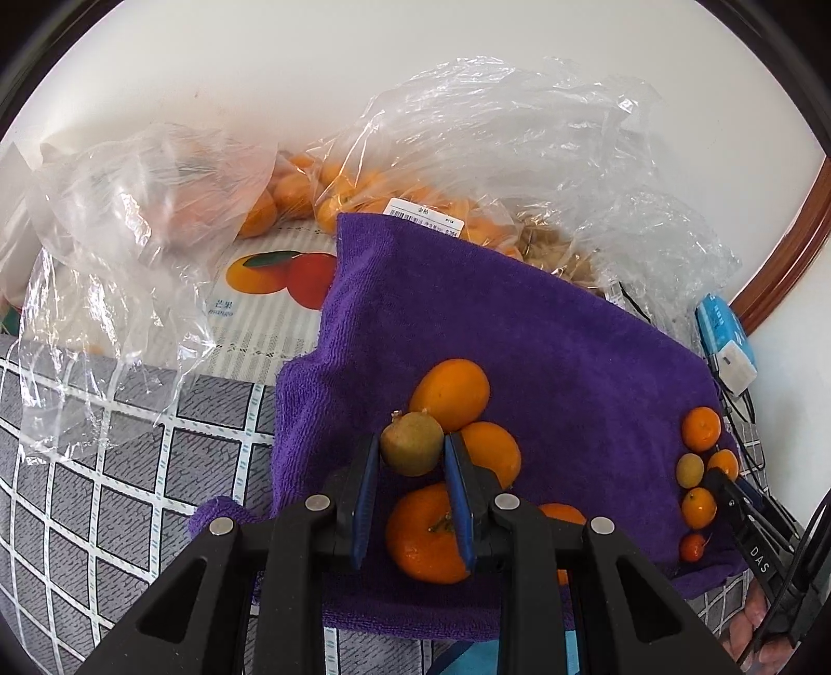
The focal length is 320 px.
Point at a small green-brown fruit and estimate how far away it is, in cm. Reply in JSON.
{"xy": [414, 439], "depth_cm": 11.5}
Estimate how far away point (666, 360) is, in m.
0.217
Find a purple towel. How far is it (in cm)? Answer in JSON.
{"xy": [592, 392], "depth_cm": 19.4}
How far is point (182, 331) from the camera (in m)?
0.116
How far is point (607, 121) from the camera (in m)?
0.195
